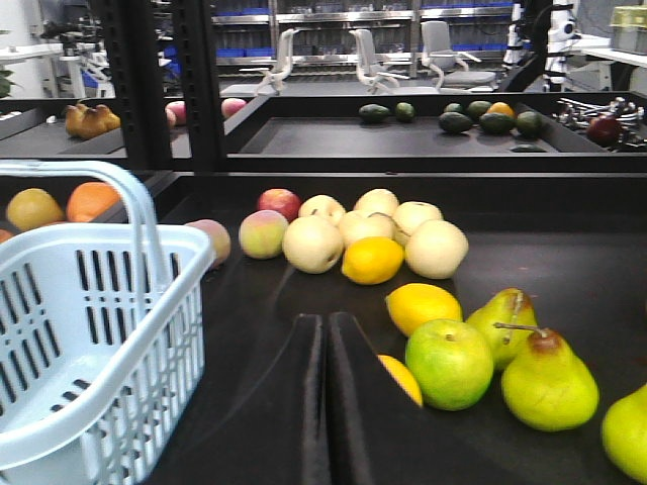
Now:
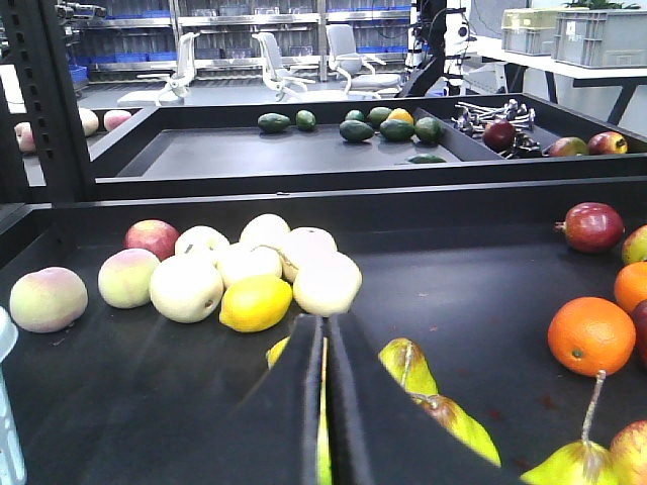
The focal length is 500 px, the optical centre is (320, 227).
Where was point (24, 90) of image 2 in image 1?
[183, 74]
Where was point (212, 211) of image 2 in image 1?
[328, 185]
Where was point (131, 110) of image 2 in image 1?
[246, 98]
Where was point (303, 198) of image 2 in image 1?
[411, 178]
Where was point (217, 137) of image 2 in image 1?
[321, 125]
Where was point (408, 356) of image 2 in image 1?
[518, 301]
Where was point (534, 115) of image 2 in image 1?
[642, 114]
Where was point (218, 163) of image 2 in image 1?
[325, 147]
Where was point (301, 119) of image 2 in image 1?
[401, 110]
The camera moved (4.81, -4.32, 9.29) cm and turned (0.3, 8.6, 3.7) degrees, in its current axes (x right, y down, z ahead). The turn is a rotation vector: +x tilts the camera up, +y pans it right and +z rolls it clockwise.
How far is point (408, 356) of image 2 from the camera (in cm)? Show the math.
Match in image 1: (518, 301)
Lens distortion: small
Without the rotation = (518, 301) rotated by (-0.3, -8.6, -3.7) degrees = (440, 290)
Disparity in y = 290 - 356 = -66 px
Pixels from centre = 290 - 227 = 63 px
Depth = (focal length * move down - pixels from centre * move ahead) / disparity = (500 * (-4.32) - 63 * 9.29) / (-66) = (-2160 - 585.27) / (-66) = -2745.27 / (-66) = 41.6 cm
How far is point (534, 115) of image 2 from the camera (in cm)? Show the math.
Match in image 1: (642, 114)
Lens distortion: small
Without the rotation = (642, 114) rotated by (-0.3, -8.6, -3.7) degrees = (537, 109)
Disparity in y = 109 - 115 = -6 px, too small to triangulate
Estimated depth: about 147.4 cm
